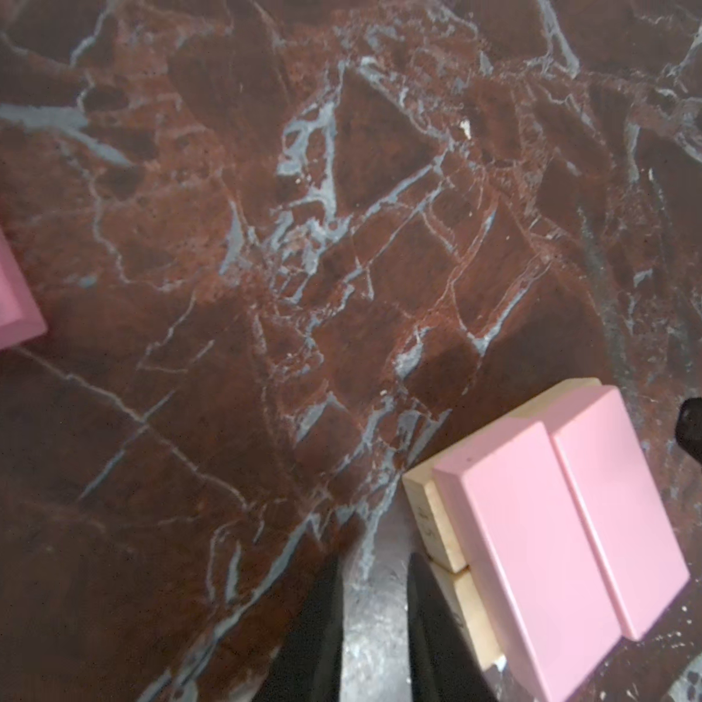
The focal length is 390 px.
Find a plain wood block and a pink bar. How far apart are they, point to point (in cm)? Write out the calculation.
Plain wood block: pixel (457, 583), depth ≈ 10.8 cm
Pink bar: pixel (501, 481), depth ≈ 10.0 cm
Difference across the image ≈ 3.0 cm
Depth difference = 10.8 - 10.0 = 0.8 cm
Distance = sqrt(difference across the image^2 + depth difference^2) = sqrt(3.0^2 + 0.8^2) = 3.1 cm
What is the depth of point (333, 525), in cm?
11.0
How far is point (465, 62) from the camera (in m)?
0.149
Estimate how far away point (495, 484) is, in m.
0.099
